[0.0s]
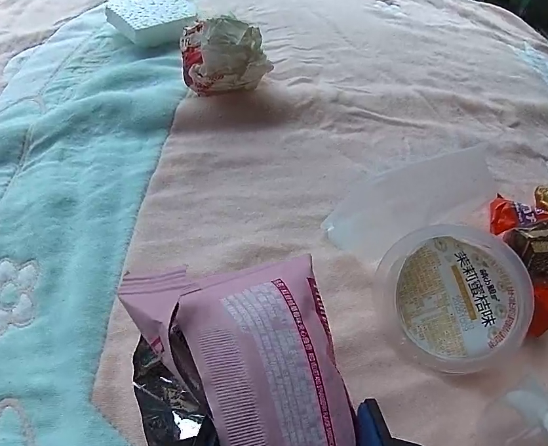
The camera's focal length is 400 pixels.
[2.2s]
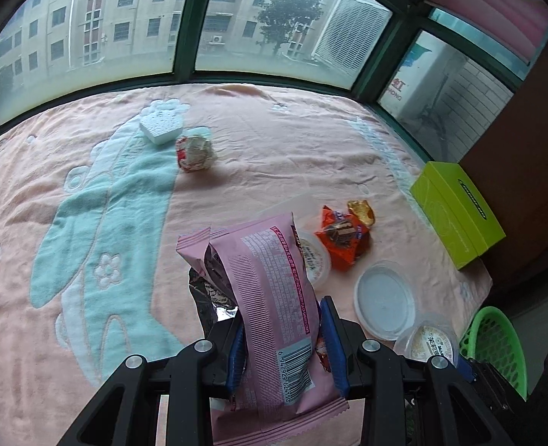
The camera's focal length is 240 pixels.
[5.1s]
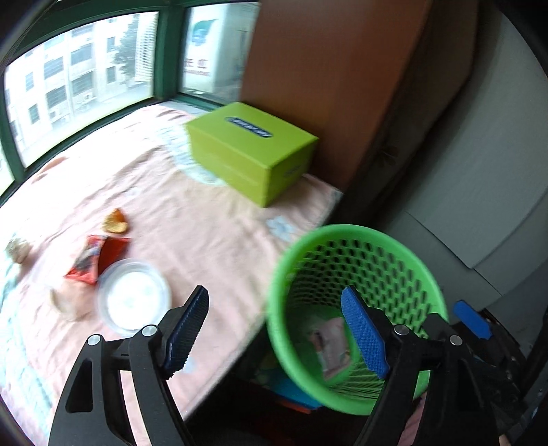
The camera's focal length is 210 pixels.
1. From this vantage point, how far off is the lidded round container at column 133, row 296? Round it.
21cm.
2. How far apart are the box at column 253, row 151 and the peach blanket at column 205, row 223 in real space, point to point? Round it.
13cm.
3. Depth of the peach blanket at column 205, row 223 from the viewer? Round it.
31cm.
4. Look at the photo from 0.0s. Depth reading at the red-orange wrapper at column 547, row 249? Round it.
18cm.
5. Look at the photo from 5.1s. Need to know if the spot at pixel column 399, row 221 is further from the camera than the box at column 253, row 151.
Yes.
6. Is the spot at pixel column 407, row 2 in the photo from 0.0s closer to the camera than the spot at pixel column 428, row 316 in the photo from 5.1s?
No.
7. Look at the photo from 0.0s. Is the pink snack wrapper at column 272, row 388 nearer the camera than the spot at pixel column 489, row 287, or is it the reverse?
The pink snack wrapper at column 272, row 388.
